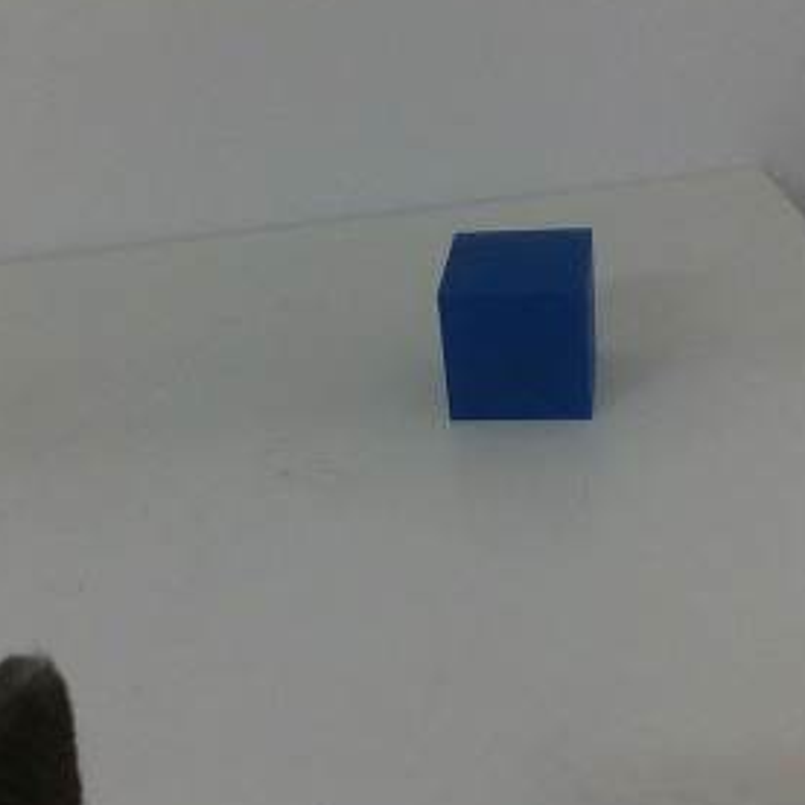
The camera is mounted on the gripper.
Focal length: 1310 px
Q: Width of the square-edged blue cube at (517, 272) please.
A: Around 5.0 centimeters, I'd say.
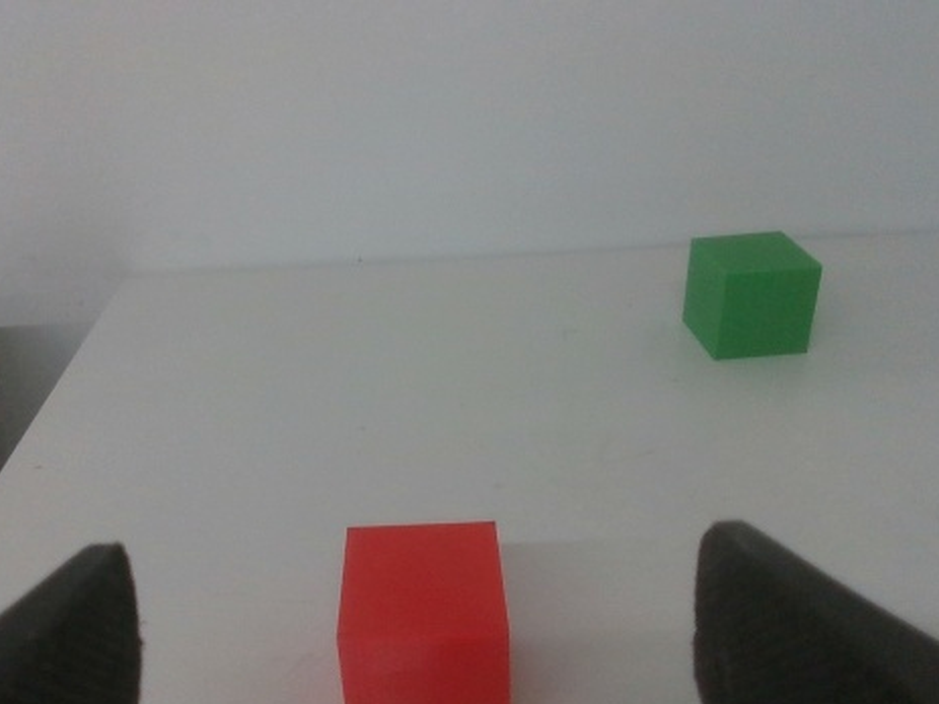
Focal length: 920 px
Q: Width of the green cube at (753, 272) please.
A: Around 7.1 centimeters, I'd say.
